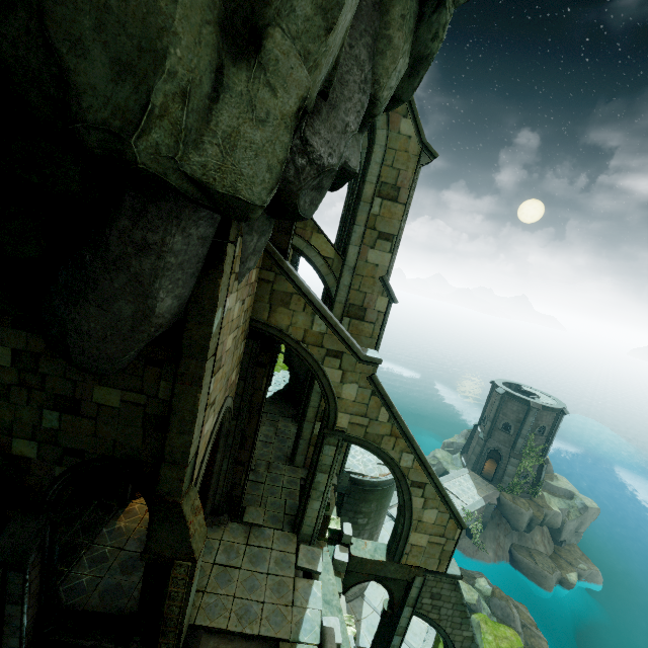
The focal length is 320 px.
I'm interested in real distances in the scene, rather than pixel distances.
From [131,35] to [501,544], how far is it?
4188cm

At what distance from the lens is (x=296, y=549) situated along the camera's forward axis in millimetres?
11883

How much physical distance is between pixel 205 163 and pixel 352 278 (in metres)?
10.4

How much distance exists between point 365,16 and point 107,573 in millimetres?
15416

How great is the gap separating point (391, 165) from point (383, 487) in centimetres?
1584

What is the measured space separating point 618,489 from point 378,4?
91.2 metres

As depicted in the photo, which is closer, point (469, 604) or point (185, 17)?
point (185, 17)

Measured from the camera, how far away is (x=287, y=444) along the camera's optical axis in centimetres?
1792

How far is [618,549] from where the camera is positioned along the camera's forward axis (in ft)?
161

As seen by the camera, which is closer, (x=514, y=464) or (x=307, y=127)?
(x=307, y=127)

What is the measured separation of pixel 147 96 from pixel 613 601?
64599 mm

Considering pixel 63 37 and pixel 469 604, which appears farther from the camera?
pixel 469 604

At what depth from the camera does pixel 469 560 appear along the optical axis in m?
30.2

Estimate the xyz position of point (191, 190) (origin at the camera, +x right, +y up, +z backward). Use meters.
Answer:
(-1.93, 1.95, -4.73)

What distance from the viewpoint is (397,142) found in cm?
1345

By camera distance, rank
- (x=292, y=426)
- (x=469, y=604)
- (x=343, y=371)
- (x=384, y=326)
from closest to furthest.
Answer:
(x=343, y=371) < (x=384, y=326) < (x=292, y=426) < (x=469, y=604)

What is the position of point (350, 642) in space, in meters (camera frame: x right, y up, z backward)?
(0.81, -9.60, -9.77)

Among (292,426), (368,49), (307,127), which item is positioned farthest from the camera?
(292,426)

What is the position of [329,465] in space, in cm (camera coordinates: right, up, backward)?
(20, -506, -1160)

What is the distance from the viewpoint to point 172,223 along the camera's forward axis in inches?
201

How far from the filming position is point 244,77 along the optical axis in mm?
4375

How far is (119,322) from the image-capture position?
5.62 metres

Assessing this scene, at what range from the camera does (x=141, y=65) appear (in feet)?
12.1
